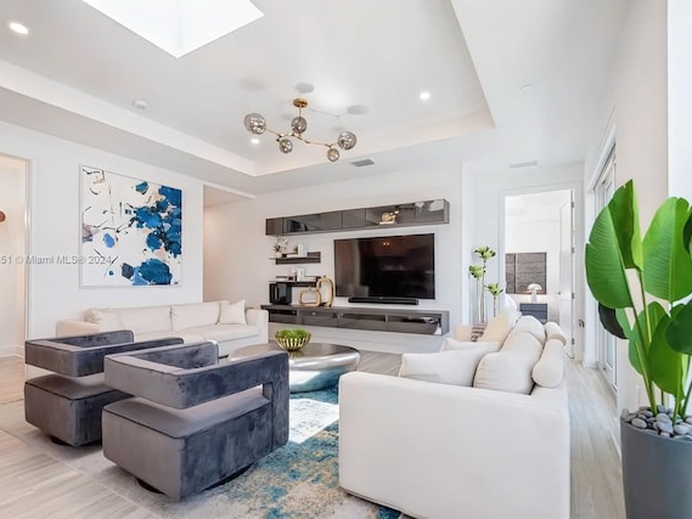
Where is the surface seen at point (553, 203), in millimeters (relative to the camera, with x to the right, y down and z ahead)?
(3859, -1039, 6956)

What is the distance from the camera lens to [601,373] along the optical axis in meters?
4.34

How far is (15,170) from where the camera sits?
5433mm

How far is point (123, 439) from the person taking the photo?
2006 mm

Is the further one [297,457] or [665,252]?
[297,457]

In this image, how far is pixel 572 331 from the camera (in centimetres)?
512

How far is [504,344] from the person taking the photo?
7.18 feet

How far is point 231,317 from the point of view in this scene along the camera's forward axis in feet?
17.4

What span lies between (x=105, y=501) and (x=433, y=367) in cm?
178

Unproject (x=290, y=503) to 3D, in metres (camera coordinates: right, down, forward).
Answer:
(-0.28, 1.21, 1.86)

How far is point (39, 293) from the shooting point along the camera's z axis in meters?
4.07

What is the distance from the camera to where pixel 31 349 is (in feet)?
8.67

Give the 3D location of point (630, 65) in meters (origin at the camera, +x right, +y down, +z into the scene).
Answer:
(1.69, -1.16, 2.23)

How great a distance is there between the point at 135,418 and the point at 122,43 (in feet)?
9.04

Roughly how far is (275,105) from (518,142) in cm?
283

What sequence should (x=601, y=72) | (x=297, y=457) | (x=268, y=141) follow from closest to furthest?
(x=297, y=457) < (x=601, y=72) < (x=268, y=141)

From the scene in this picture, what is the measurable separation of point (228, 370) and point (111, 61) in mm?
2870

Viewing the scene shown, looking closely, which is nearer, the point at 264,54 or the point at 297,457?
the point at 297,457

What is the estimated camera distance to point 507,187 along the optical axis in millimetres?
5610

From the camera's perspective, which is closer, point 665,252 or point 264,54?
point 665,252

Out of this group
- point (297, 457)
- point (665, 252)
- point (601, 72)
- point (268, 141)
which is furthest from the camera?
point (268, 141)

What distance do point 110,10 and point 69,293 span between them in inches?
124

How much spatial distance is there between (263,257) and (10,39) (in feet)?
14.4
